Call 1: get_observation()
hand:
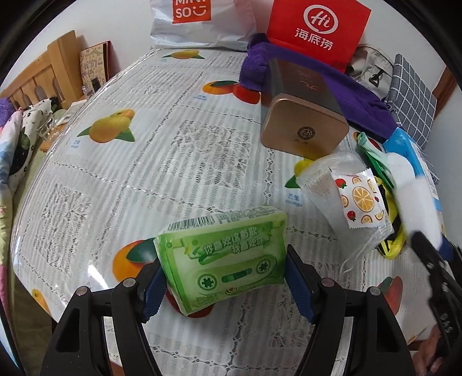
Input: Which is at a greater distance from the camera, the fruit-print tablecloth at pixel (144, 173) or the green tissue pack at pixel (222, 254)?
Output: the fruit-print tablecloth
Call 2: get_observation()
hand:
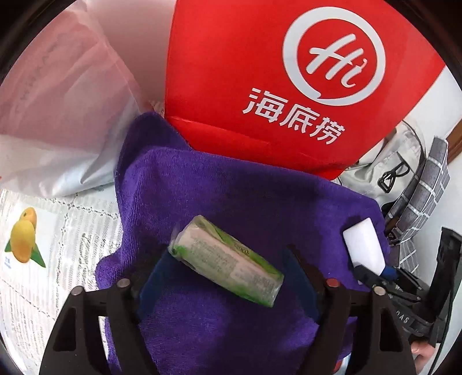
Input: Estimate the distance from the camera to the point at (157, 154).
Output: roughly 14cm
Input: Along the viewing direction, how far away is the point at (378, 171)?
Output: roughly 20cm
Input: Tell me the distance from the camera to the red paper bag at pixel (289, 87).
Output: roughly 11cm
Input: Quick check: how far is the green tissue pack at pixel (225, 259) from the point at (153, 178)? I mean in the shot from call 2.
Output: roughly 8cm
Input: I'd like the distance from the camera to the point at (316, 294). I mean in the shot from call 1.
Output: roughly 7cm
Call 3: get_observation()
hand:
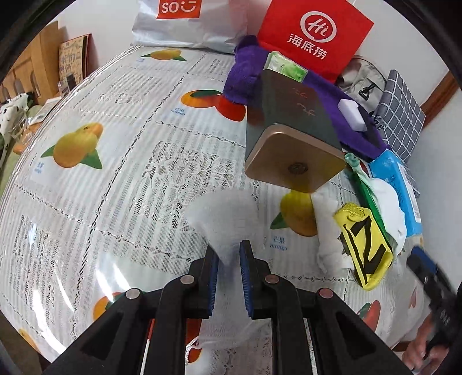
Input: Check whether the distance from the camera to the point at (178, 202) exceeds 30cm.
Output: no
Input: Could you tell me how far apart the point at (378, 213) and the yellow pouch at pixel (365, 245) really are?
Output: roughly 6cm
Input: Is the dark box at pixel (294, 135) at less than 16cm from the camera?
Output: yes
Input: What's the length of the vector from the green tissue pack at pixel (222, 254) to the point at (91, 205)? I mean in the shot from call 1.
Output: roughly 13cm
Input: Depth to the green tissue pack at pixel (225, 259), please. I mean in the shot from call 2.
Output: roughly 10cm
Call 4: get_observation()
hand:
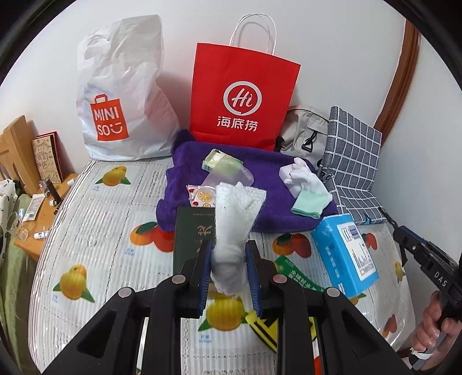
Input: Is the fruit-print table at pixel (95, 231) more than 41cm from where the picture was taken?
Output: no
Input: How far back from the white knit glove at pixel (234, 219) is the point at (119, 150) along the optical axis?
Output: roughly 20cm
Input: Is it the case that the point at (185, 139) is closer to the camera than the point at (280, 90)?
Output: no
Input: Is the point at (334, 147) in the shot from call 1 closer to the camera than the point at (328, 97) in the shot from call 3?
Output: yes
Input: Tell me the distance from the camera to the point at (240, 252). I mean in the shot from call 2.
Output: roughly 10cm
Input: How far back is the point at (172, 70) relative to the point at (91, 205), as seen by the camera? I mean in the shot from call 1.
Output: roughly 11cm
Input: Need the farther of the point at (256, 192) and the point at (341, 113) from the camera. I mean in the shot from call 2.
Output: the point at (256, 192)
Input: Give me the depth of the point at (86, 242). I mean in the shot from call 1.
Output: roughly 11cm
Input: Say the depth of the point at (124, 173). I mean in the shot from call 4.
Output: roughly 34cm
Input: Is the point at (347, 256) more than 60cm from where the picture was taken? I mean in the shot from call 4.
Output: no
